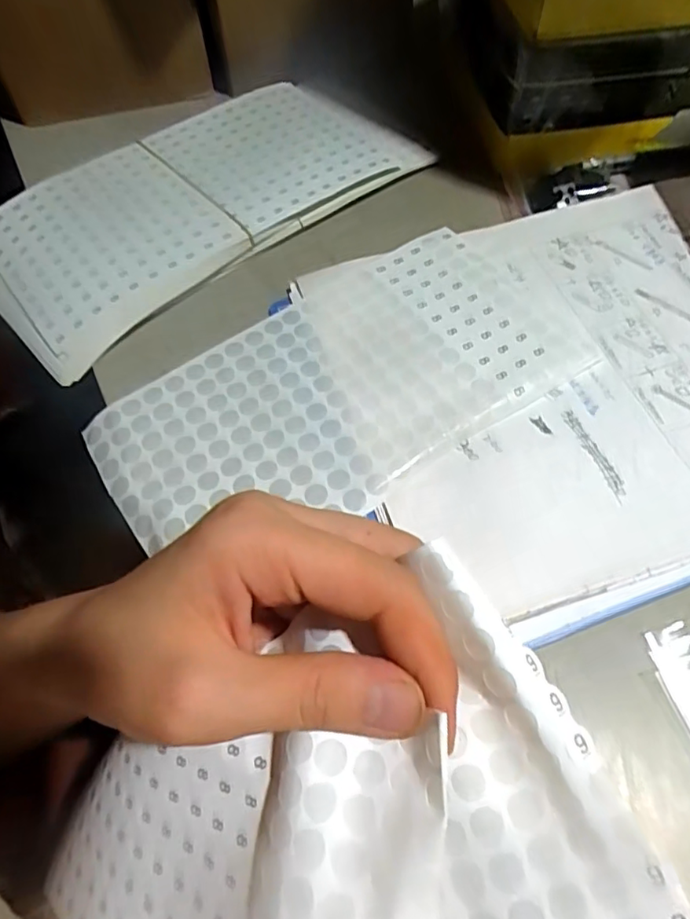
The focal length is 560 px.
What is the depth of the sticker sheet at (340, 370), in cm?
26.9
